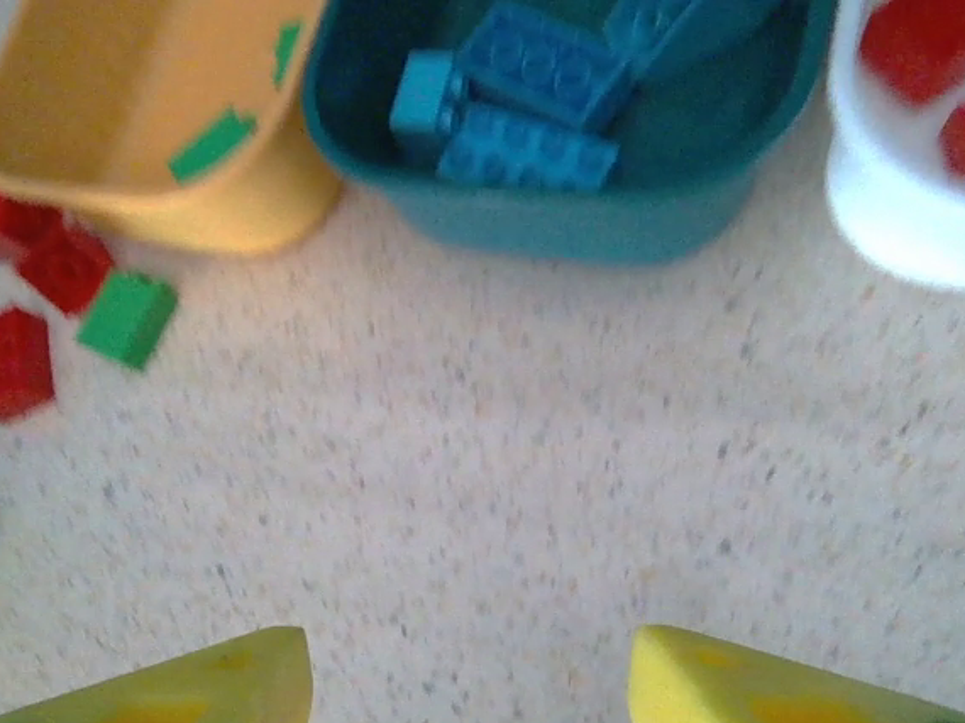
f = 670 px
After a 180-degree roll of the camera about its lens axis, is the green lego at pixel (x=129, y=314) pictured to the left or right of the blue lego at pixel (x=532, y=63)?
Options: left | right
right
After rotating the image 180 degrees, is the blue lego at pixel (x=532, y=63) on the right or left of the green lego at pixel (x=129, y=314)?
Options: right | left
left
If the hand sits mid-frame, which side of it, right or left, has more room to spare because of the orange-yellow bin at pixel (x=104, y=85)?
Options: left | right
right
